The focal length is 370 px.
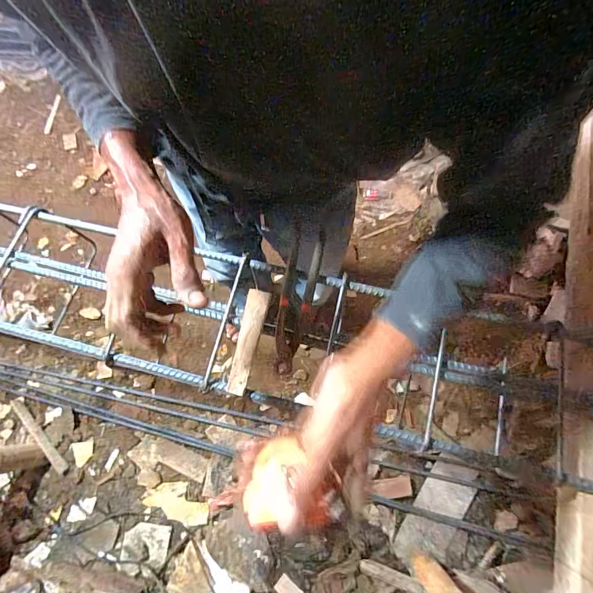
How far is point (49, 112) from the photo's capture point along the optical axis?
152.5 cm

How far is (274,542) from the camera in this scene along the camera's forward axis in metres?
1.07

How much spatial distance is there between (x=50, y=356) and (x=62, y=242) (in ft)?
1.41

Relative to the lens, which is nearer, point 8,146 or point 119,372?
point 119,372

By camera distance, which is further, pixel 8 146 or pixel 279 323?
pixel 8 146

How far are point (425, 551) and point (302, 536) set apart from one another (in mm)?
430

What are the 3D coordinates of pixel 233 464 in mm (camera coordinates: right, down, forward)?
(-205, 544, 1201)

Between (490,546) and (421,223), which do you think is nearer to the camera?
(490,546)

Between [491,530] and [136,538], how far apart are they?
112.2 cm

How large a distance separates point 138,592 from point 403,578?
2.592ft

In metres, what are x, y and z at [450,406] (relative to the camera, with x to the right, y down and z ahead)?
(0.545, 0.389, 1.309)

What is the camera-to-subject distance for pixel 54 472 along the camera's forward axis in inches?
47.84

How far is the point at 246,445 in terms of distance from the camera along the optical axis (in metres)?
1.22

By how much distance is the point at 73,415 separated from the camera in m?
1.26

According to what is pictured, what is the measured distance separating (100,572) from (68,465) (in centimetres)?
33.8

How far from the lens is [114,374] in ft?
4.18

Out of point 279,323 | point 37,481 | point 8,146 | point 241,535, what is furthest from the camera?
point 8,146

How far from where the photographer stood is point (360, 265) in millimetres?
1417

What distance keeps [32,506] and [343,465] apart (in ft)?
4.48

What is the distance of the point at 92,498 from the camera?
1208mm

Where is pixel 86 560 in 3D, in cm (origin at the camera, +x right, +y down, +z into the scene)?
(-64.3, 80.7, 113.5)

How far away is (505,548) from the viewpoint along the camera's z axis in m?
1.14

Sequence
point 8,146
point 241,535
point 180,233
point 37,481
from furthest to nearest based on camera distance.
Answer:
1. point 8,146
2. point 37,481
3. point 241,535
4. point 180,233
